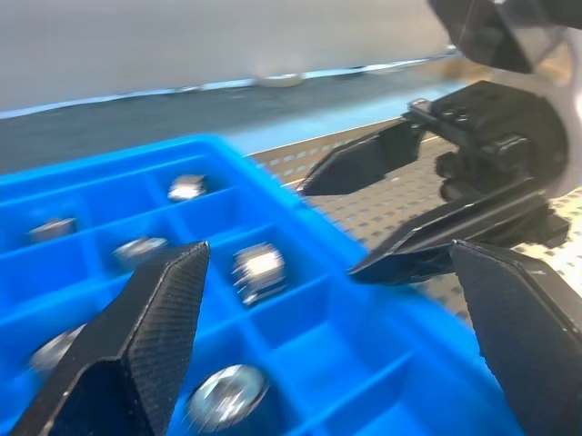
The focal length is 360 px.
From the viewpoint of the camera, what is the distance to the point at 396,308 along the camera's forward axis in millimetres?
151

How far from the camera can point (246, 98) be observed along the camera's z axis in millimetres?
590

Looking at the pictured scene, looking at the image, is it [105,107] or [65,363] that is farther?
[105,107]

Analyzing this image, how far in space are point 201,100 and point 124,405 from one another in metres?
0.58

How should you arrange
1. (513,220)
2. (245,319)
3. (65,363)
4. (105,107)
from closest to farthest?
(65,363) < (513,220) < (245,319) < (105,107)

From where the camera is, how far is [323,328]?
0.646ft

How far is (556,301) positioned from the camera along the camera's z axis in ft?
0.22

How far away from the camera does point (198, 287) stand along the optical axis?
0.10 m

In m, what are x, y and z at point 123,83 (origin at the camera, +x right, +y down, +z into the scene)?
(-0.264, -0.216, 0.552)

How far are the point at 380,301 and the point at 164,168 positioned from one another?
0.655 feet

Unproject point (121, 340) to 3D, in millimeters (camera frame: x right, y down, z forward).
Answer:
(-29, 21, 61)

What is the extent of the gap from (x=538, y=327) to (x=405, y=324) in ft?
0.28

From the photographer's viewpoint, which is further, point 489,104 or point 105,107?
point 105,107

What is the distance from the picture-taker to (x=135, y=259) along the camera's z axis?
21.4cm

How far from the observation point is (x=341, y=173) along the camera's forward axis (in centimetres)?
19.7

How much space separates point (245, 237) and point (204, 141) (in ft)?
0.39

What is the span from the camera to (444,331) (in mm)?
137

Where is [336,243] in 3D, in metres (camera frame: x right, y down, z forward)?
(0.023, 0.012, 0.184)

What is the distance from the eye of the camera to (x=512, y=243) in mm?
144

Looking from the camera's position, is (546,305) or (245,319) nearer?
(546,305)

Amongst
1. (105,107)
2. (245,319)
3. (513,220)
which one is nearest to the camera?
(513,220)

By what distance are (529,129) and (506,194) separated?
3.1 cm

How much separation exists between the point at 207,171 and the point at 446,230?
0.689ft
